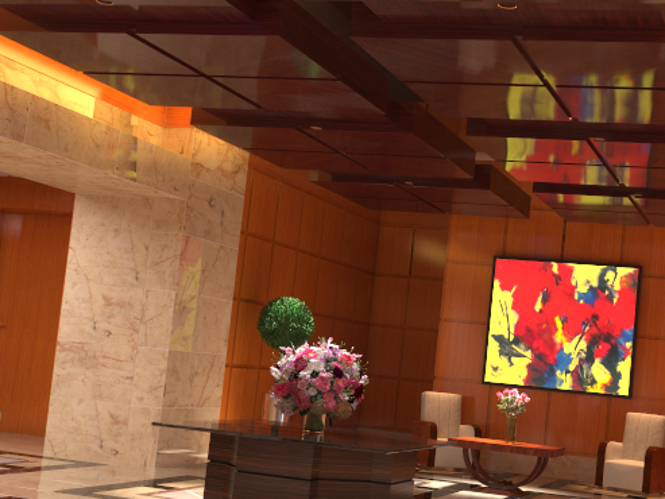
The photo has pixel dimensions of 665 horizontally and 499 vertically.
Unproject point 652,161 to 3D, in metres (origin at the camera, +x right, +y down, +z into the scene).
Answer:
(2.83, -0.79, 10.41)

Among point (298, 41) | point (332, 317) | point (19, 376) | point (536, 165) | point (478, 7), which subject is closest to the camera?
point (478, 7)

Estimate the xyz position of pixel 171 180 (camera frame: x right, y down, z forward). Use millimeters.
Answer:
(-1594, -694, 12197)

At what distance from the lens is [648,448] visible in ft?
46.2

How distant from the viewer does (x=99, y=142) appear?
10953 millimetres

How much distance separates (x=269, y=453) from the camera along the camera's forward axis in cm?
761

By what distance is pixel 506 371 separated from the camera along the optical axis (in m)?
15.8

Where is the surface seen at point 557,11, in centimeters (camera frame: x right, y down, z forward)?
(130, -138, 684)

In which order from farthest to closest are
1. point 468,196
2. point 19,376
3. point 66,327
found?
point 19,376
point 468,196
point 66,327

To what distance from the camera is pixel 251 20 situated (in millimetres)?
7845

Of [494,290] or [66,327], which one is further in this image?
[494,290]

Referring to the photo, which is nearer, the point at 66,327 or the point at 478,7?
the point at 478,7

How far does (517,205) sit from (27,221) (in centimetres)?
603

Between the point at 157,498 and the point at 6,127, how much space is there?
3.19 meters

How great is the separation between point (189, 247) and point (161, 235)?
314 mm

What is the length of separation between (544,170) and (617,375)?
4.72 meters

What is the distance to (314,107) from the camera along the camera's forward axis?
9822 mm

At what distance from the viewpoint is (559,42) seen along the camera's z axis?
712 cm

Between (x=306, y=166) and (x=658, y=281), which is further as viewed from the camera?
(x=658, y=281)

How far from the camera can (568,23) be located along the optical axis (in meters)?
7.04

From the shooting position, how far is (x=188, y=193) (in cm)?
1253

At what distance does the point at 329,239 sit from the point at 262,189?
240cm

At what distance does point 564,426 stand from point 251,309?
4.37 metres
